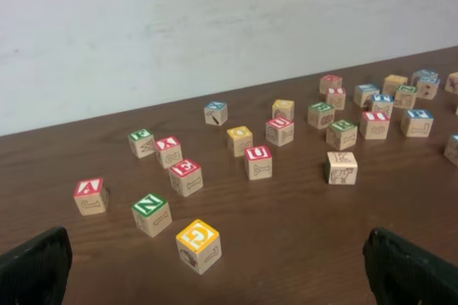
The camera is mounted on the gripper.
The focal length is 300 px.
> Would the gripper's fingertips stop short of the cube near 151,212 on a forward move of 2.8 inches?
yep
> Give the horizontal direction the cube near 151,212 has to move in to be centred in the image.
right
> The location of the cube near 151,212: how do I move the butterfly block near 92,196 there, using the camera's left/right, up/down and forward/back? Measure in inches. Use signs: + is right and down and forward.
(3.0, 0.4, -1.4)
